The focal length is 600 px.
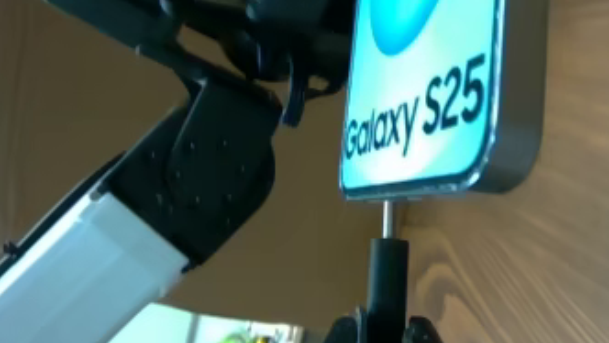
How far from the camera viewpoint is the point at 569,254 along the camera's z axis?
467mm

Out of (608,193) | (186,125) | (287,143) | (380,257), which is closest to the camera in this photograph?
(380,257)

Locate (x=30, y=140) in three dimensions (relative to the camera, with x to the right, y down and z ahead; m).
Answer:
(-0.370, -0.045, 0.869)

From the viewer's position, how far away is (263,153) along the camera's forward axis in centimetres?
27.0

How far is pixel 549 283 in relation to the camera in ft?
1.609

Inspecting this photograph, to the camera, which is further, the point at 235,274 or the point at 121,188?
the point at 235,274

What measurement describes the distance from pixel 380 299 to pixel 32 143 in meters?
0.869

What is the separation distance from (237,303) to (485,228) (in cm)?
43.2

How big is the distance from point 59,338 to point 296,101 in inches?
6.00

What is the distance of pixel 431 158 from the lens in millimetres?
84

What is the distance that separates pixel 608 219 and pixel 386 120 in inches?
15.28

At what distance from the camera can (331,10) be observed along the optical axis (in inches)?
6.61

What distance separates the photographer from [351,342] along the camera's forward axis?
0.084m

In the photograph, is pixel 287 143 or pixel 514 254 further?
pixel 287 143

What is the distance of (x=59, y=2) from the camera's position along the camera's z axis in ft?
0.851

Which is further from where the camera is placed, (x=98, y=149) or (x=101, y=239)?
(x=98, y=149)

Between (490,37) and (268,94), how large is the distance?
0.203 metres

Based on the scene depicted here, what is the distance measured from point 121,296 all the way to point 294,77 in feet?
0.423

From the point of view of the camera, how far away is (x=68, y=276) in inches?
11.05

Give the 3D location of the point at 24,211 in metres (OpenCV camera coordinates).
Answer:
(-0.388, 0.054, 0.901)

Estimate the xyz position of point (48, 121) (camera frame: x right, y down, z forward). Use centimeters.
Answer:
(-34.5, -7.0, 86.2)

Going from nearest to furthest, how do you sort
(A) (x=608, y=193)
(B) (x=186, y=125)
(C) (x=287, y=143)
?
(B) (x=186, y=125), (A) (x=608, y=193), (C) (x=287, y=143)

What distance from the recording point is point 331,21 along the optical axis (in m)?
0.173
